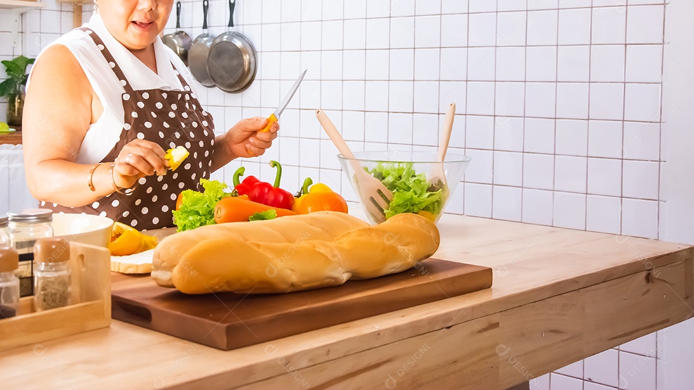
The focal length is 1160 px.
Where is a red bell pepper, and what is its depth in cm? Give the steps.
Location: (265, 189)
Edges: (233, 178), (293, 200)
Size in the image = √((293 − 233)² + (200 − 178)²) = 64 px
Physical size ≈ 12.1 cm
Depth = focal length × physical size / size in the image = 1160 × 12.1 / 64 = 219.3 cm
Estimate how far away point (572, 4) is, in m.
2.981
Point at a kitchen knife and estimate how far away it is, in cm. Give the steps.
Location: (284, 103)
Edges: (263, 132), (307, 69)
Size in the image = √((307 − 263)² + (132 − 69)²) = 77 px
Physical size ≈ 15.3 cm
Depth = focal length × physical size / size in the image = 1160 × 15.3 / 77 = 230.5 cm
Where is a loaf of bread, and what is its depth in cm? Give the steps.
Location: (292, 253)
Edges: (154, 266), (437, 239)
Size in the image = √((437 − 154)² + (266 − 239)²) = 284 px
Physical size ≈ 41.8 cm
Depth = focal length × physical size / size in the image = 1160 × 41.8 / 284 = 170.7 cm
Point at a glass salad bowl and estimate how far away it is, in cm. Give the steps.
Location: (404, 181)
Edges: (349, 181), (459, 181)
Size in the image = 459 − 349 = 110 px
Physical size ≈ 20.6 cm
Depth = focal length × physical size / size in the image = 1160 × 20.6 / 110 = 217.2 cm
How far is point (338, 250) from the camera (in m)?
1.736
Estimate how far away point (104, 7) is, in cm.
245.5
